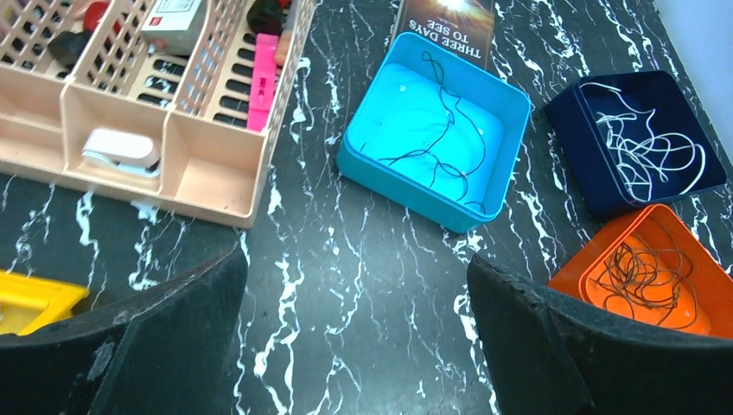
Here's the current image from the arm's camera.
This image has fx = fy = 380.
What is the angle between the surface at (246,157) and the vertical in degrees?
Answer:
1 deg
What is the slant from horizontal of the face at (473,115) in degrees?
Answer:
1 deg
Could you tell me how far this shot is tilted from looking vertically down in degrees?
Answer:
24 deg
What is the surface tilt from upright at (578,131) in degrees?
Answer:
1 deg
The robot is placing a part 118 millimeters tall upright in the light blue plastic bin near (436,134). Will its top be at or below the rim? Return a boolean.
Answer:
False
